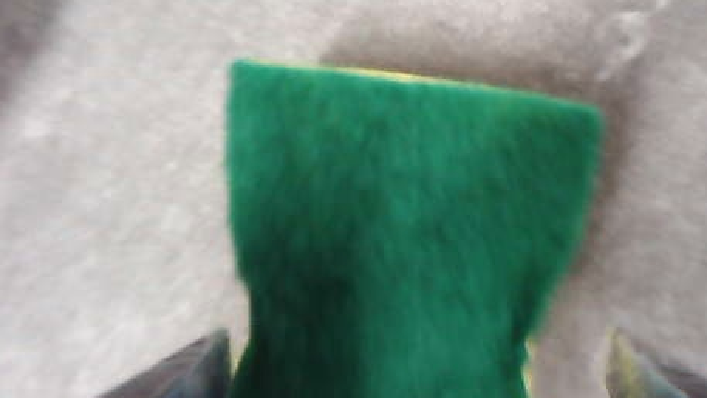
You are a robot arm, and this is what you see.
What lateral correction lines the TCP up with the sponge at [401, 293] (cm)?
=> left by 0.3
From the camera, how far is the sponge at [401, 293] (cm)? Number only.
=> 12.2
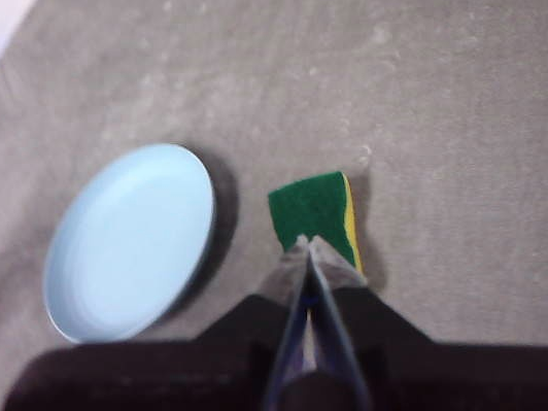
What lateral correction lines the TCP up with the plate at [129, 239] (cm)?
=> left by 18.2
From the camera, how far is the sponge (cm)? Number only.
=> 36.0
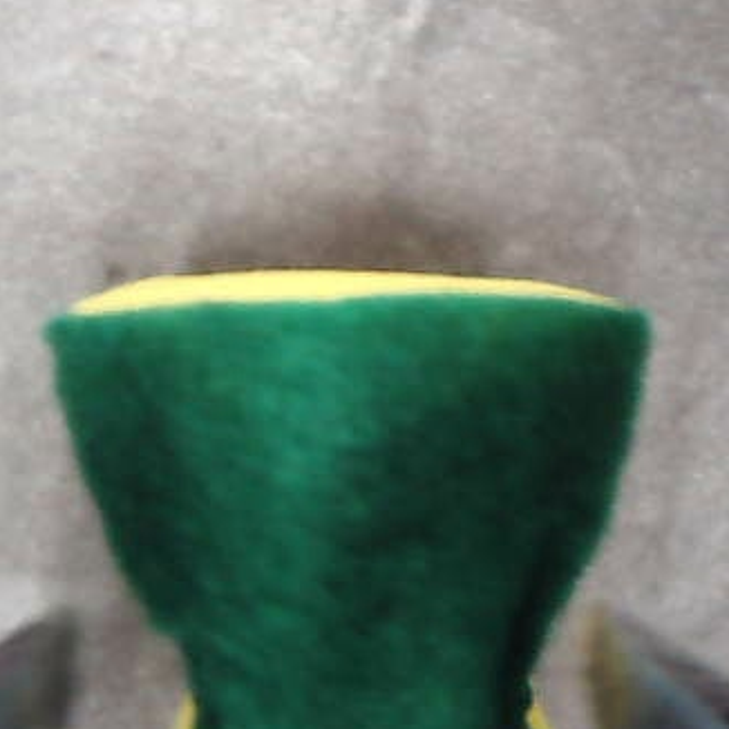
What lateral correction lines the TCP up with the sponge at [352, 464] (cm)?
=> right by 0.2
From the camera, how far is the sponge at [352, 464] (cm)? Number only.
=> 10.4
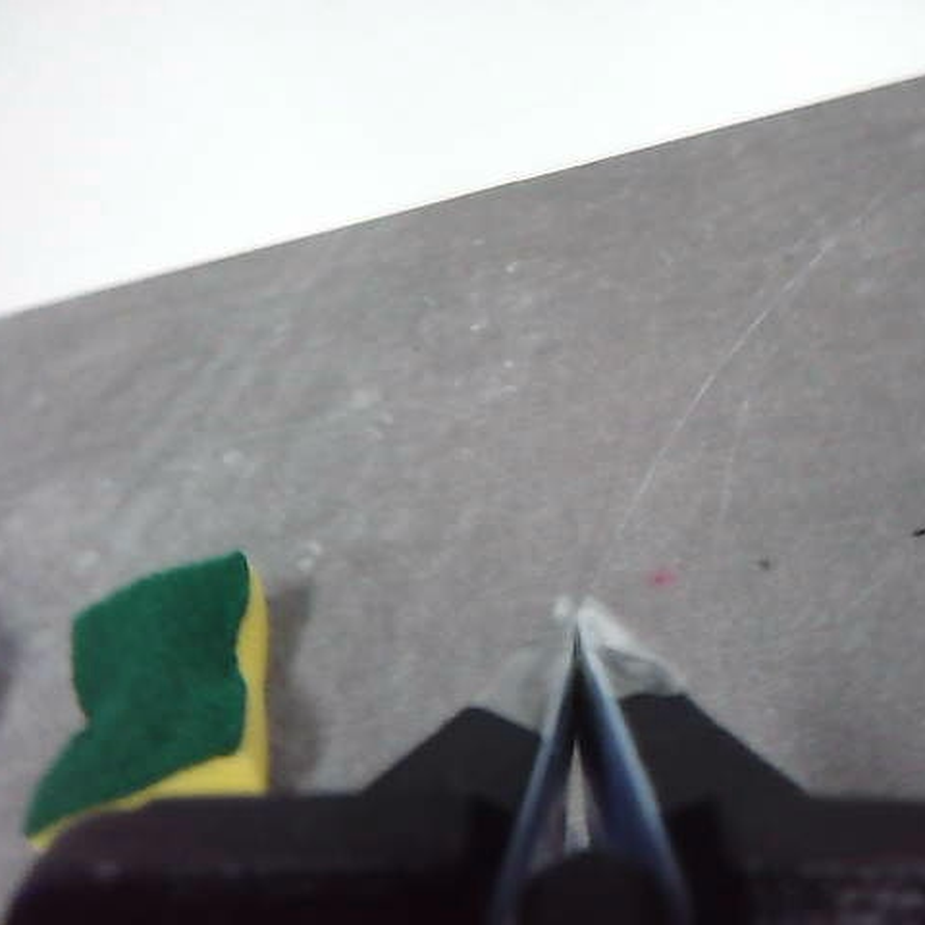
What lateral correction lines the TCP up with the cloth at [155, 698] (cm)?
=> left by 13.5
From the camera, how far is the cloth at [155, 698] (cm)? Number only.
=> 27.9
